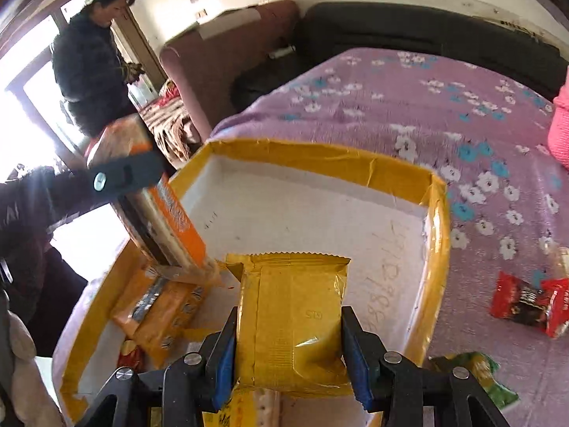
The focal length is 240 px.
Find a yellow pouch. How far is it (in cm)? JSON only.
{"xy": [291, 295], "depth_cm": 10.9}
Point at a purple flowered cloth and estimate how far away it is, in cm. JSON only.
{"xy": [463, 121], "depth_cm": 21.2}
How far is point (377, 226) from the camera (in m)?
0.171
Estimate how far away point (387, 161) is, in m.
0.151
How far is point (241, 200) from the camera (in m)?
0.215
